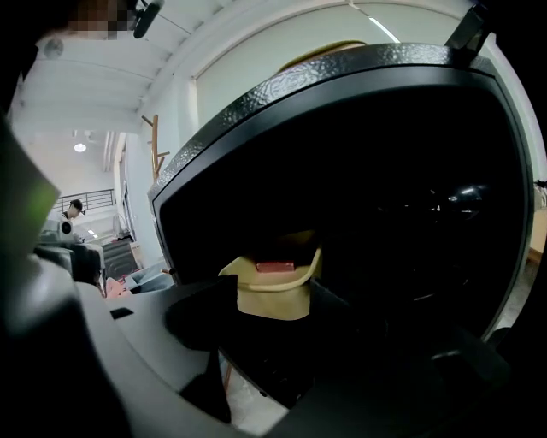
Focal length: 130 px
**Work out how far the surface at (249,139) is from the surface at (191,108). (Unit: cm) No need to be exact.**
144 cm

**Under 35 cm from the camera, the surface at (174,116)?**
No

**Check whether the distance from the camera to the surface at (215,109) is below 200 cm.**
Yes

